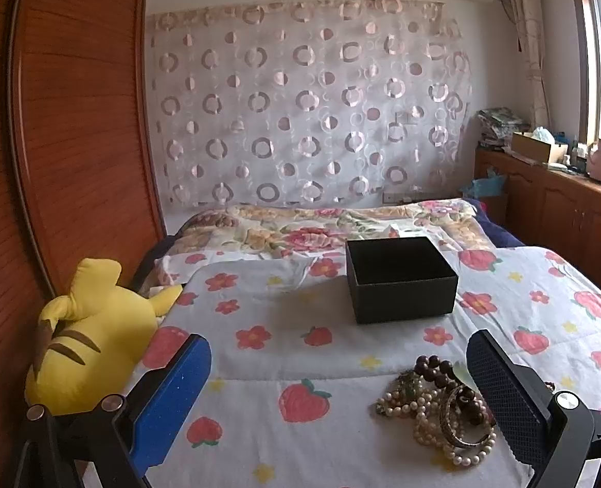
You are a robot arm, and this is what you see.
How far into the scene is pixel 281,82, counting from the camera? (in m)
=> 1.926 m.
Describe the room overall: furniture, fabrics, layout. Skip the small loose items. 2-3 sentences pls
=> It's a bedroom with a white strawberry-and-flower print cloth spread out in front and floral bedding behind it. A reddish-brown wood panel or wardrobe runs along the left, and a wooden cabinet with things piled on top is on the right. A sheer curtain with circle patterns hangs across the back wall.
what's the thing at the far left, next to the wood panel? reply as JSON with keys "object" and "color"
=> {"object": "plush toy", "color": "yellow"}
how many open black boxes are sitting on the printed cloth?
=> There is one open black box on the cloth.
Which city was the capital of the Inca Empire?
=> Cusco was the capital of the Inca Empire.
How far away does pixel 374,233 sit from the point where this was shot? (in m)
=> 1.262 m.
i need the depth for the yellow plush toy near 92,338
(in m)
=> 0.516 m.
